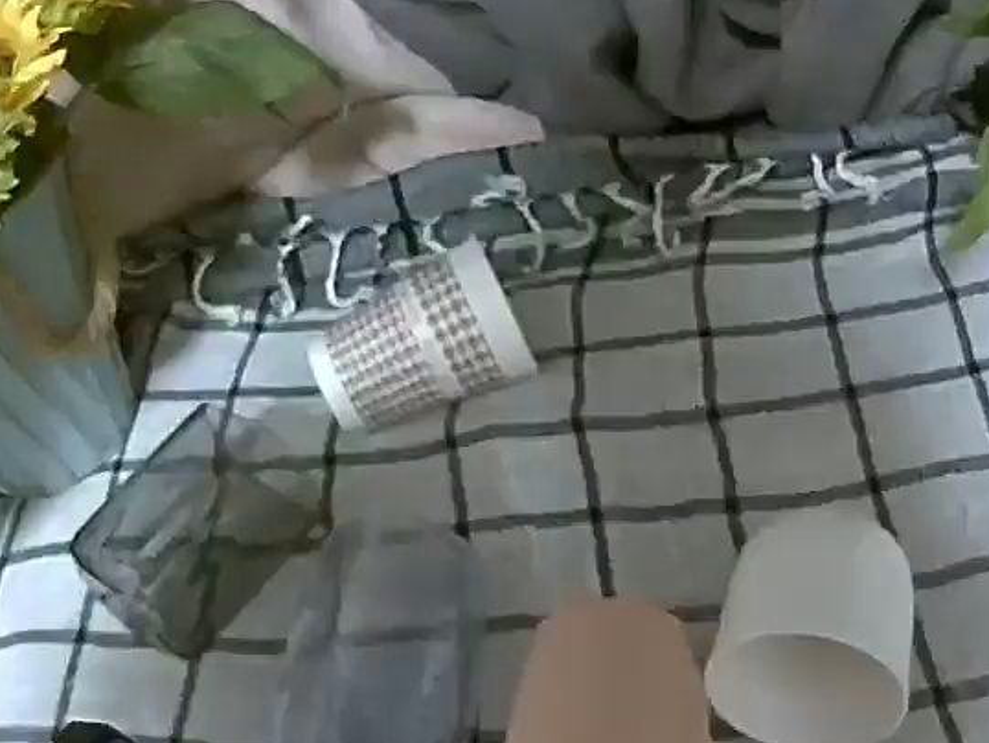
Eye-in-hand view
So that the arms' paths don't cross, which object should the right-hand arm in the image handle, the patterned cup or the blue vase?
the patterned cup

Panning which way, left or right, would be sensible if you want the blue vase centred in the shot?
left

